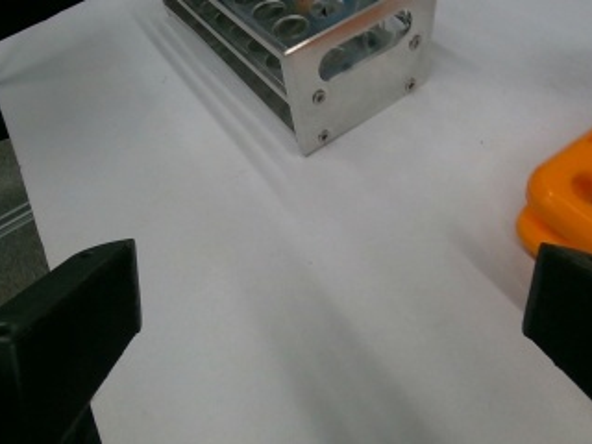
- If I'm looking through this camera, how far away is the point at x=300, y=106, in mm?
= 226
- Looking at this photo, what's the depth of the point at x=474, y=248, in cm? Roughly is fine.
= 20
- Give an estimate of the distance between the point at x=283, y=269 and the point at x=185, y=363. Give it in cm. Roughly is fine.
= 7
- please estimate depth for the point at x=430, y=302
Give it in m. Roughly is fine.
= 0.19
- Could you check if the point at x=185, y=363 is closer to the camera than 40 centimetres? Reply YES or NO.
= YES
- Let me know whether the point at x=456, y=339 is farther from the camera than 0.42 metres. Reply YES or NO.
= NO
